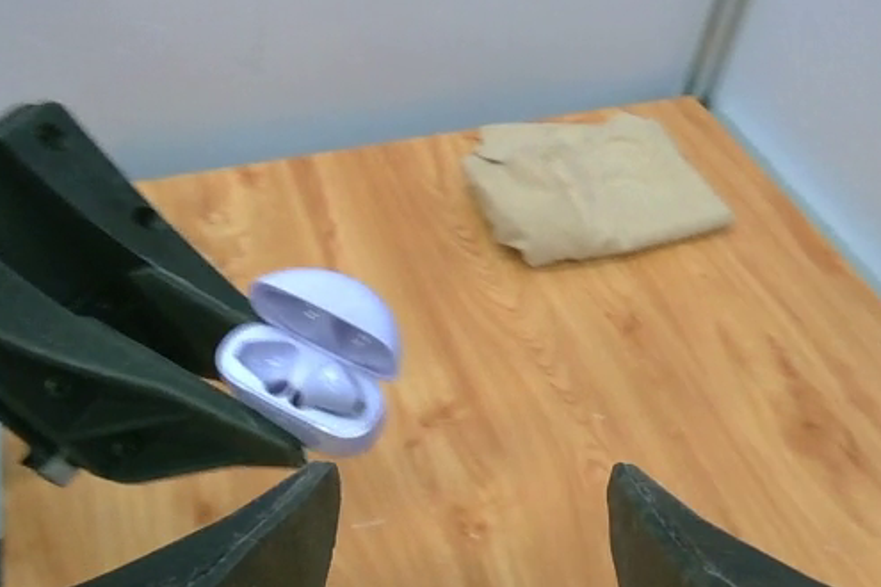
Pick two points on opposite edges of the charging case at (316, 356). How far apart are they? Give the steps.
True span ≈ 4.6 cm
Opposite edges: (279, 424), (358, 282)
Apparent span = √((358 − 279)² + (424 − 282)²) = 162 px
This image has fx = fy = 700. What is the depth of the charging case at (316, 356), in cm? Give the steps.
Depth = focal length × true span / apparent span = 700 × 4.6 / 162 = 19.9 cm
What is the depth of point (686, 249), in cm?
63.8
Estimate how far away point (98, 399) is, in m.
0.210
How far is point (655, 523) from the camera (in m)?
0.109
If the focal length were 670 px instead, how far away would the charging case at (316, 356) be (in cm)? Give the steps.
Depth = focal length × true span / apparent span = 670 × 4.6 / 162 = 19.0 cm
